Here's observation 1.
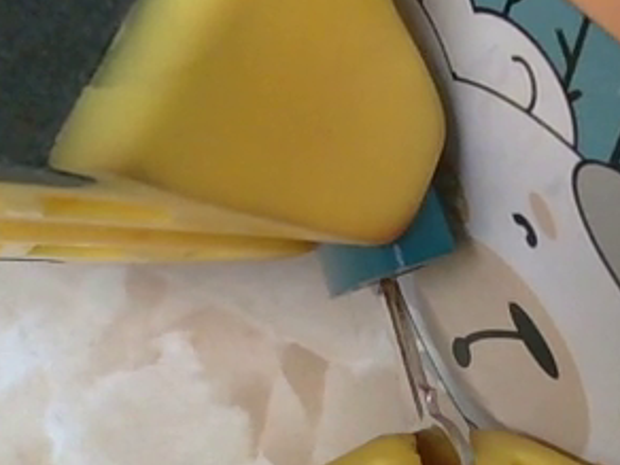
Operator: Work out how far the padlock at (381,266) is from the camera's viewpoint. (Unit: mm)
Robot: 87 millimetres or so.
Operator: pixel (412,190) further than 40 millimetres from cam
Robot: yep
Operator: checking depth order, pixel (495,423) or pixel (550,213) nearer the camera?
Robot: Pixel (550,213), by the look of it.
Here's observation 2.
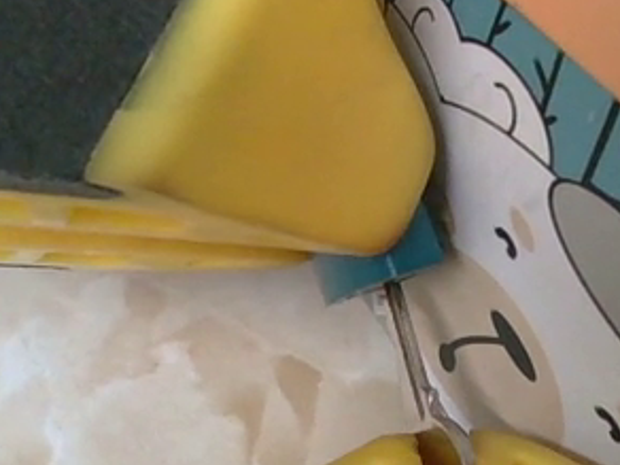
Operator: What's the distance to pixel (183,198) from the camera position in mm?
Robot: 67 millimetres.
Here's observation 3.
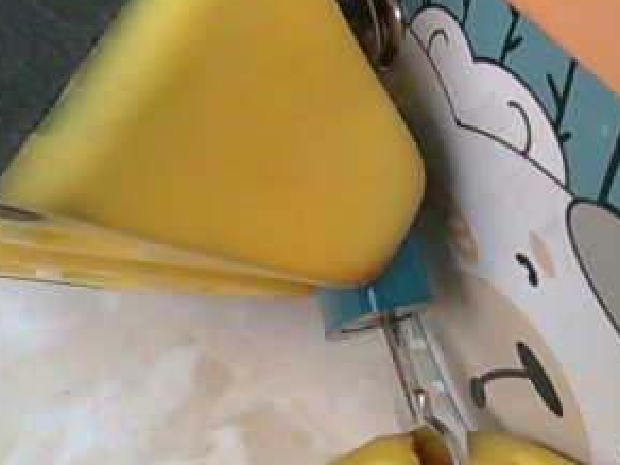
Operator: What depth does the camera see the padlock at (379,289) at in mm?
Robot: Approximately 91 millimetres.
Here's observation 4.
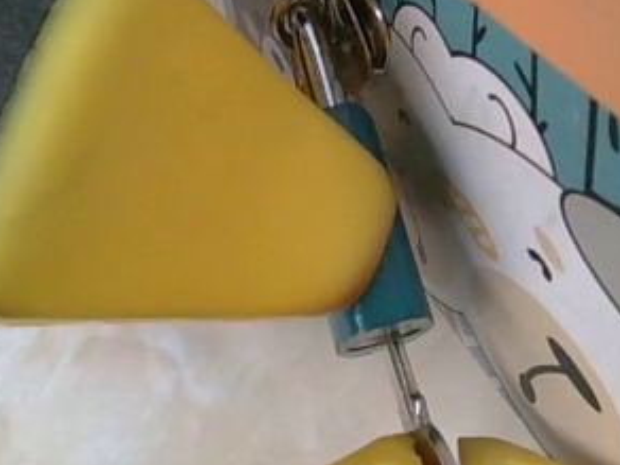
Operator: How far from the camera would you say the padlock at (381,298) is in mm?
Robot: That's 88 millimetres.
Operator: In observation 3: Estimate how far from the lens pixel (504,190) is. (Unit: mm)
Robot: I'd say 86 millimetres.
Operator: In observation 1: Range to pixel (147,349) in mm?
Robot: The camera is 160 millimetres from pixel (147,349).
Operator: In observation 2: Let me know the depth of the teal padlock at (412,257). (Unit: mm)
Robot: Around 92 millimetres.
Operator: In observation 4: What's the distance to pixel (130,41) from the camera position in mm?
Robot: The camera is 69 millimetres from pixel (130,41).
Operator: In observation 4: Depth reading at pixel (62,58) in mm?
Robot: Looks like 67 millimetres.
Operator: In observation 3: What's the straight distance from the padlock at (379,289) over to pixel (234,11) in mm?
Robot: Roughly 35 millimetres.
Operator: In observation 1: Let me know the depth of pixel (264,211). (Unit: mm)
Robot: The depth is 70 millimetres.
